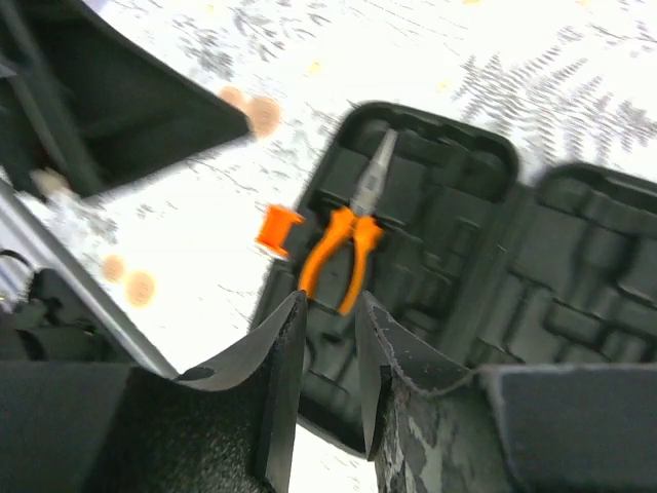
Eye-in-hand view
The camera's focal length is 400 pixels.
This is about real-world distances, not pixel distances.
Length of the straight line joining the spot at pixel <163, 241> and the spot at pixel <70, 463>? -> about 38.6 cm
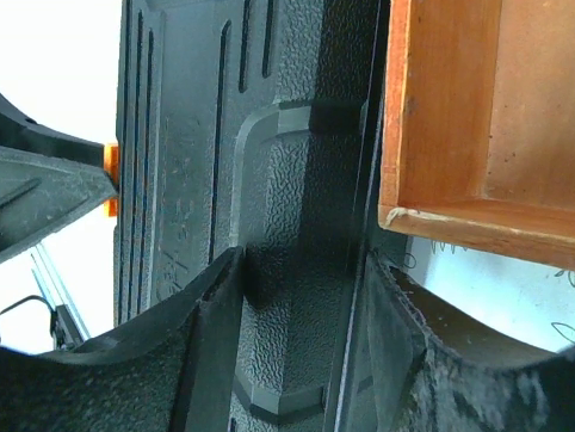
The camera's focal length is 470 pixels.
Length of the straight line joining the spot at pixel <515, 79> and the spot at pixel <10, 94>? -> about 69.7 cm
